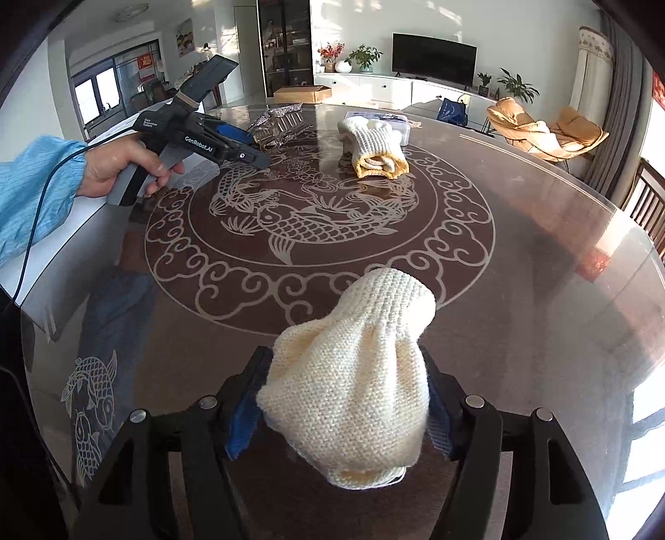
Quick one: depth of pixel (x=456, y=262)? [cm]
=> 16.5 cm.
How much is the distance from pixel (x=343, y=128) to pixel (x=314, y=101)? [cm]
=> 275.1 cm.
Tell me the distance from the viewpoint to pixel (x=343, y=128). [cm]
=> 25.0 cm.
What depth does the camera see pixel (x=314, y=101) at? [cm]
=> 228.5 cm.
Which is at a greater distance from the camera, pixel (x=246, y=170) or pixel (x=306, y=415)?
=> Pixel (x=246, y=170).
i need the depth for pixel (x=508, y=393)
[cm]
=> 10.6 cm.
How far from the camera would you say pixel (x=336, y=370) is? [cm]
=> 8.1 cm.
